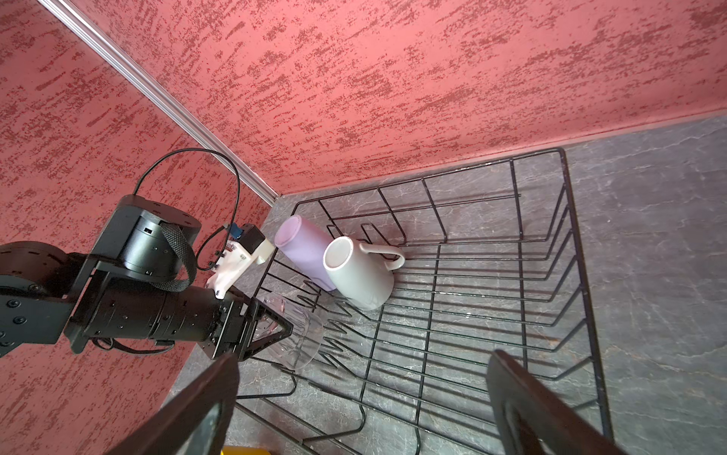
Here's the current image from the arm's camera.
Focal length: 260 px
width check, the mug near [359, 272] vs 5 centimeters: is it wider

Yes

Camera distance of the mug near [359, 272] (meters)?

0.358 meters

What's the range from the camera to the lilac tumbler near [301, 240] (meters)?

0.409 meters

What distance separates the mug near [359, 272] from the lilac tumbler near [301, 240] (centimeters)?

11.3 centimeters

